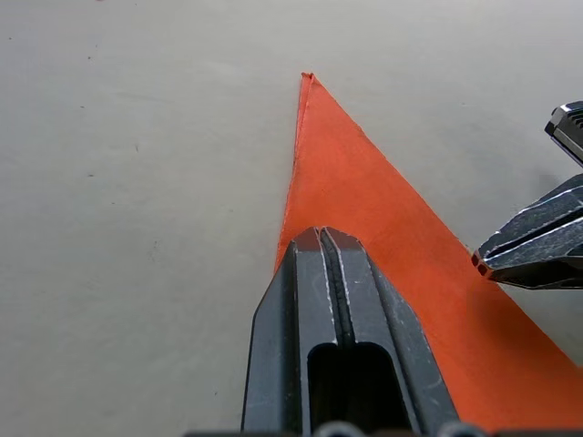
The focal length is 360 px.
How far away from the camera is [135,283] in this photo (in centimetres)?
8.9

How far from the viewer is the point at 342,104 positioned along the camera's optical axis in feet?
0.493

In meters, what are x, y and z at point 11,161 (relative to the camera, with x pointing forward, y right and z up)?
(0.098, -0.078, 0.015)

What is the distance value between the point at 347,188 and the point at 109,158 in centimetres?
7.4

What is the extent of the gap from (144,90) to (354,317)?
0.110m

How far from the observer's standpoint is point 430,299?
0.105m

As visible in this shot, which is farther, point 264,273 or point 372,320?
point 264,273

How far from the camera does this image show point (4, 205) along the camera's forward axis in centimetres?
9.1

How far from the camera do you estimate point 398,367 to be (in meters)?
0.057

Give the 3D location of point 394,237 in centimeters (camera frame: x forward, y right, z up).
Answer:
(11.5, 3.3, -0.6)

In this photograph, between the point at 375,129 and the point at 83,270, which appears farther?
the point at 375,129

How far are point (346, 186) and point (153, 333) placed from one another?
7.1 centimetres

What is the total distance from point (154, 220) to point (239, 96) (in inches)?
2.49

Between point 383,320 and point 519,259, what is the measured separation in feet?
0.195

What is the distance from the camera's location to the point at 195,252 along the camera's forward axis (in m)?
0.098

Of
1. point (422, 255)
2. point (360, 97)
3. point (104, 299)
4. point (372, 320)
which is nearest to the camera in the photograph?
point (372, 320)

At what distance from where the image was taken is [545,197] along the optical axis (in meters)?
0.107

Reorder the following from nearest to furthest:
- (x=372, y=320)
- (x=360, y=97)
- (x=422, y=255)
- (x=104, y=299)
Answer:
(x=372, y=320) → (x=104, y=299) → (x=422, y=255) → (x=360, y=97)

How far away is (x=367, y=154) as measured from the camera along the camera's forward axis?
12.9 cm

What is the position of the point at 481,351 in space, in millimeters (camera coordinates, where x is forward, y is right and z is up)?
(98, 53, -37)

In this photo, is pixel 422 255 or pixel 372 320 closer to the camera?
pixel 372 320

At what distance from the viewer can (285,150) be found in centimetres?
13.0

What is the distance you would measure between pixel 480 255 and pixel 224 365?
78 millimetres
